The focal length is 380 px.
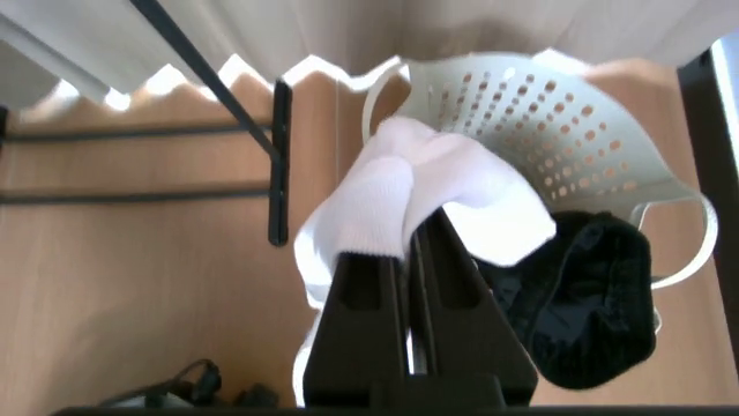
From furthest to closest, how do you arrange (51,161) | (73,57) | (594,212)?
(51,161) > (73,57) > (594,212)

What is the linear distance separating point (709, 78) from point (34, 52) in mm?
1446

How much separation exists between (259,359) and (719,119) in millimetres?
1137

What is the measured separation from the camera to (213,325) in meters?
0.850

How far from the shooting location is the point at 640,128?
0.551 metres

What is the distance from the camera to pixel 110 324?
2.833 feet

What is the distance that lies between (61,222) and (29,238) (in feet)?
0.282

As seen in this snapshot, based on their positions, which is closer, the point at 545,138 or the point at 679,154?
the point at 545,138

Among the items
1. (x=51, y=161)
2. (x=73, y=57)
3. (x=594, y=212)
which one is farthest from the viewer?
(x=51, y=161)

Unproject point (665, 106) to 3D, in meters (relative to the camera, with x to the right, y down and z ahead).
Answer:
(0.722, -0.249, 0.903)

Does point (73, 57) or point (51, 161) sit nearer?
point (73, 57)

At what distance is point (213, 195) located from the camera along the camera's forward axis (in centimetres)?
90.7

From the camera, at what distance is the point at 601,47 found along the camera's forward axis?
33.95 inches

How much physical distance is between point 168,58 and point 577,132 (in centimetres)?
86.2

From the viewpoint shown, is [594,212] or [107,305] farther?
[107,305]

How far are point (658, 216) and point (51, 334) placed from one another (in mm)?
1426

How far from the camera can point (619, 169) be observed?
60.1cm

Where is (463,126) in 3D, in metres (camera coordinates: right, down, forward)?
(0.198, -0.173, 0.782)

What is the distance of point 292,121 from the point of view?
0.943m

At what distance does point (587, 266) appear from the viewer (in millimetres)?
490

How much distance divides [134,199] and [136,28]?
0.399 m

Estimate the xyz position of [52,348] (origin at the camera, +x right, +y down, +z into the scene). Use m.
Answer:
(-0.729, 0.320, 0.857)

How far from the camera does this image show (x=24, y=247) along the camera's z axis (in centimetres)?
90.9
